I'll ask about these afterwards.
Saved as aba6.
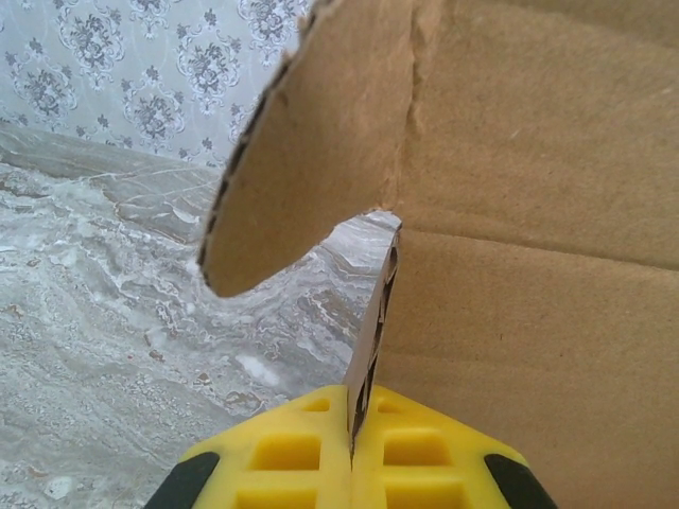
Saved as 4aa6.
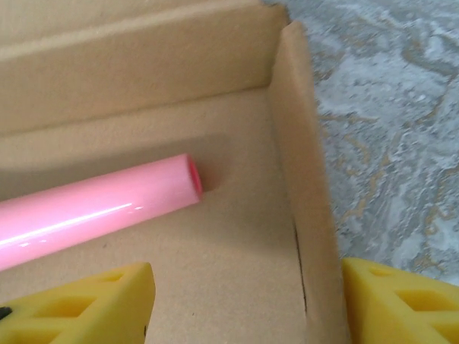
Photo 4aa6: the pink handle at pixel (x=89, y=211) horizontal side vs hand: Left.
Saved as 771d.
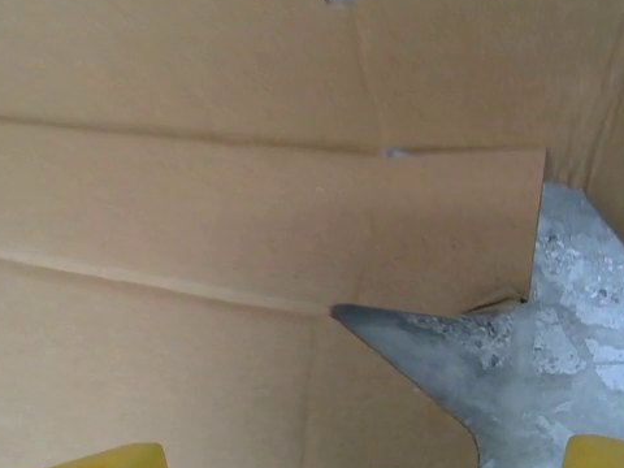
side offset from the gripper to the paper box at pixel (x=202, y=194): Left: 5.6 centimetres.
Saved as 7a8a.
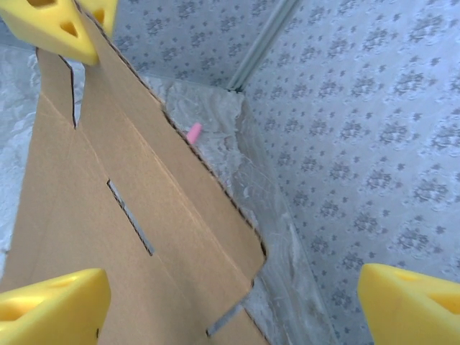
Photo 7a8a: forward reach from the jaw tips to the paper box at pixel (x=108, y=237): 8.4 centimetres.
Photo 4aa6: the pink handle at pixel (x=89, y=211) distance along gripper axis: 2.9 centimetres.
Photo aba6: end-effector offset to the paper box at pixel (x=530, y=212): Right: 3.7 centimetres, up: 4.2 centimetres and forward: 1.4 centimetres.
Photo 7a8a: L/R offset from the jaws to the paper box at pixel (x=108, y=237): Left: 8.4 centimetres.
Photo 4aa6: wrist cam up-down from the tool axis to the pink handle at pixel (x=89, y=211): Up: 0.4 centimetres.
